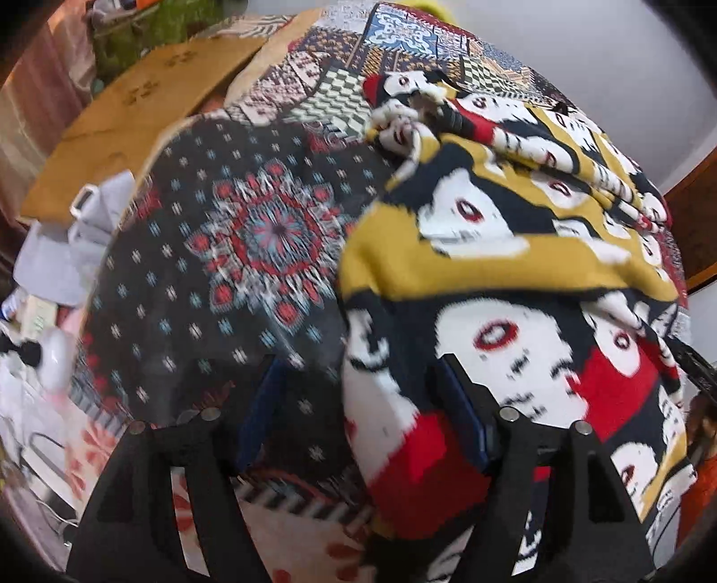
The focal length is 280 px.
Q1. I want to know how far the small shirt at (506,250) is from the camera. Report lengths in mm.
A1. 123 millimeters.

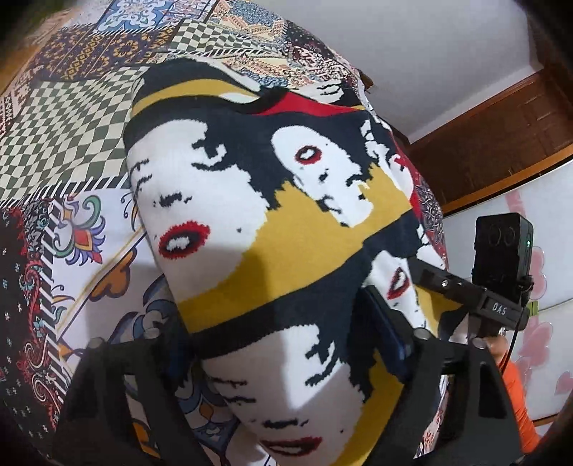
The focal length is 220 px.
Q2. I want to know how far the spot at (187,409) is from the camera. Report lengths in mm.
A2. 76 millimeters.

